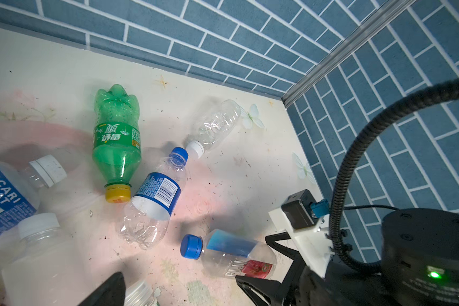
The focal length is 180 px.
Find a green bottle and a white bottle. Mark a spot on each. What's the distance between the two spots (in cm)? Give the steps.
Green bottle: pixel (116, 151), depth ≈ 23.6 cm
White bottle: pixel (148, 209), depth ≈ 23.4 cm
Gap in the image plane ≈ 8.3 cm
Depth gap = 23.6 - 23.4 = 0.2 cm
Distance = √(gap in the image plane² + depth gap²) = √(8.3² + 0.2²) = 8.3 cm
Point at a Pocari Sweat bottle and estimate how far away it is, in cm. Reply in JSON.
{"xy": [0, 197], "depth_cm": 16.4}
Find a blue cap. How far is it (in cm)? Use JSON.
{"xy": [191, 247], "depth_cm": 25.2}
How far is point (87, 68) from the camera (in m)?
0.319
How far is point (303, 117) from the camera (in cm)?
68.2
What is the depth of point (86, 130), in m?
0.281
